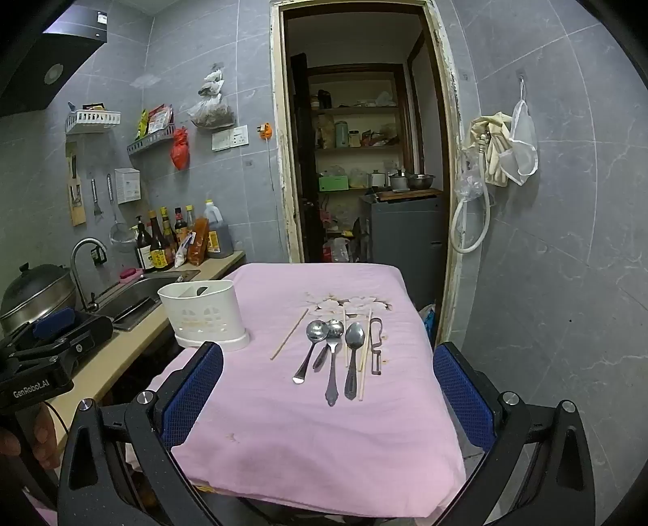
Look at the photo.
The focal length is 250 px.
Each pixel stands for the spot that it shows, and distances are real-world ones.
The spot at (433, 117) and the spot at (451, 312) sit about 1287 millimetres from each other.
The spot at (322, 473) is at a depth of 198 millimetres.
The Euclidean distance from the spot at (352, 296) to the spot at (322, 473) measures 459 millimetres.
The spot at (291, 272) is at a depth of 738 millimetres.
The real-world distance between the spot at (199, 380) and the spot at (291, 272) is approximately 658 millimetres.
